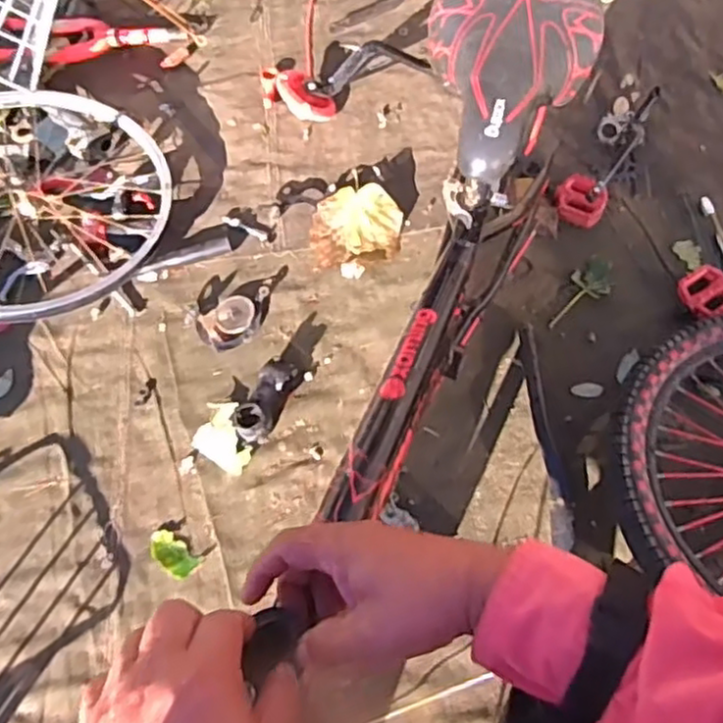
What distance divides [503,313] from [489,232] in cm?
20.8

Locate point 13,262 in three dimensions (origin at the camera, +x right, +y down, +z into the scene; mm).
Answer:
(-496, -150, 1012)

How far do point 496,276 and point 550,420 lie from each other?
20.7 centimetres

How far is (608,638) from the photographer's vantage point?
0.345 meters

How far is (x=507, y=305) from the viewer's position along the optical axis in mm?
971

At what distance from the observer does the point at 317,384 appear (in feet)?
3.199

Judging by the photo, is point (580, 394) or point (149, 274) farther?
point (149, 274)

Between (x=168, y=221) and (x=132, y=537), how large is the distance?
18.01 inches

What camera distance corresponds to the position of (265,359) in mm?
991

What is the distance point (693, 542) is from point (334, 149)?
0.785 meters

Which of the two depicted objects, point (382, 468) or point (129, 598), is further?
point (129, 598)

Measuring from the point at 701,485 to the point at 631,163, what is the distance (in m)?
0.505

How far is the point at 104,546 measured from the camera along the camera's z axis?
0.903m

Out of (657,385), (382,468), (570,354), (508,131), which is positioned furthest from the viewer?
(570,354)

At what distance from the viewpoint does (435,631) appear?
37.9cm

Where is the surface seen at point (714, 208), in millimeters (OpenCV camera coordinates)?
(558, -245, 1023)

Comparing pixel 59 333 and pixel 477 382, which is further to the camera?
pixel 59 333

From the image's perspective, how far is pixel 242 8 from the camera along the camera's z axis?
1262 mm

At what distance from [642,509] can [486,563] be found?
0.476m

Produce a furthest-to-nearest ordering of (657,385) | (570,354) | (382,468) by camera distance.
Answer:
(570,354) > (657,385) > (382,468)

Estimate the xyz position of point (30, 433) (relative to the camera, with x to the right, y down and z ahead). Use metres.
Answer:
(-0.441, 0.088, 0.972)

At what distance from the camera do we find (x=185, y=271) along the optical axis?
1.052 meters

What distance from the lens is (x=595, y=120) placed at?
3.595ft
